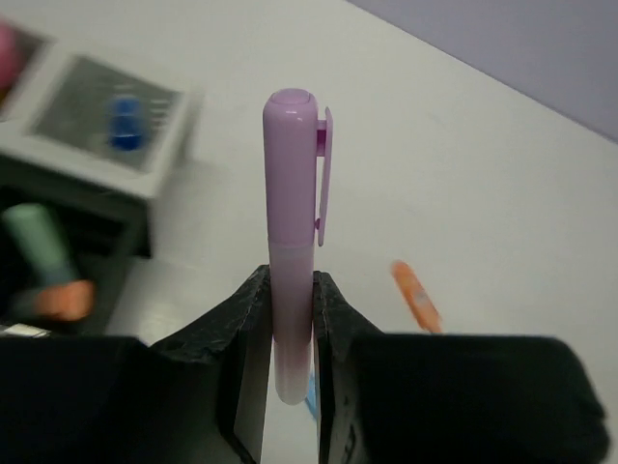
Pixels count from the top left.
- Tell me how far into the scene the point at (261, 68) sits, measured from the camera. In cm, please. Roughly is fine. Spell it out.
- forty-eight centimetres
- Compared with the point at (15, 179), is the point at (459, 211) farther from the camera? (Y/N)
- Y
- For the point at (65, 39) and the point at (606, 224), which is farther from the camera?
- the point at (606, 224)
